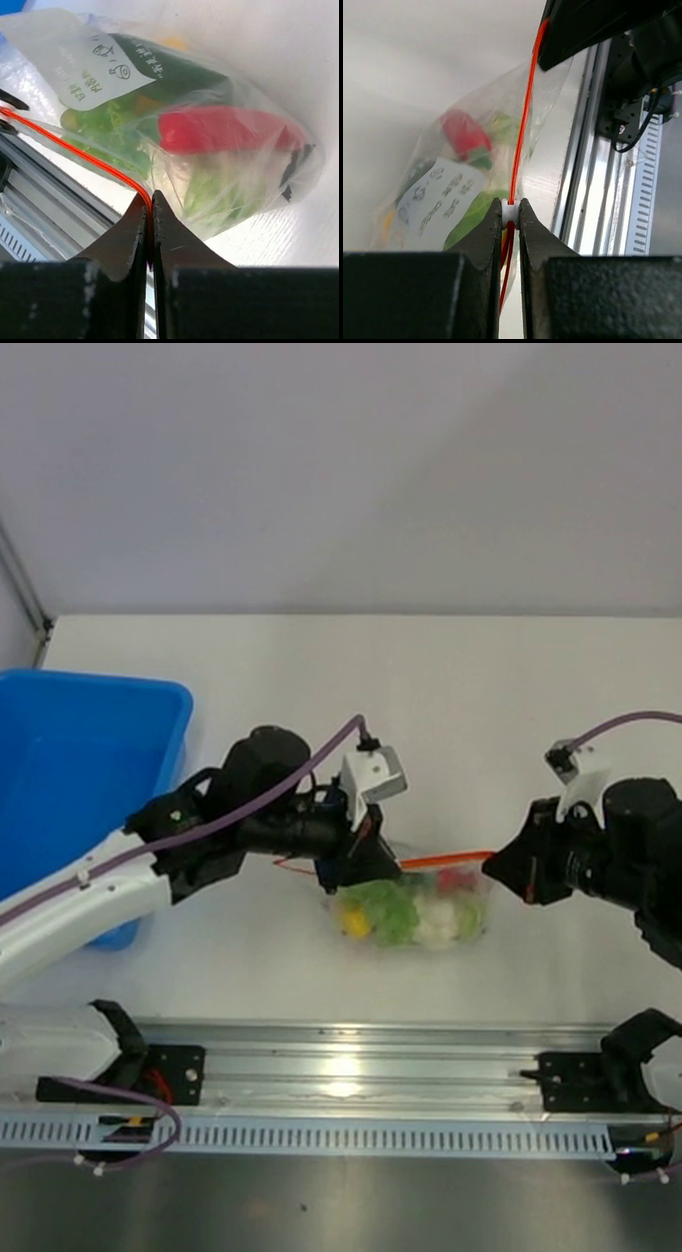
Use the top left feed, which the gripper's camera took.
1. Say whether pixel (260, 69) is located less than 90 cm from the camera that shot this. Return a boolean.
true
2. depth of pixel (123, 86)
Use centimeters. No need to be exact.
~22 cm
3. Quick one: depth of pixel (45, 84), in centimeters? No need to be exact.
~21 cm
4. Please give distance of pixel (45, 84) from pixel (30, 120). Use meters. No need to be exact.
~0.03 m
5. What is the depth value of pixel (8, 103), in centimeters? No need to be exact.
~19 cm
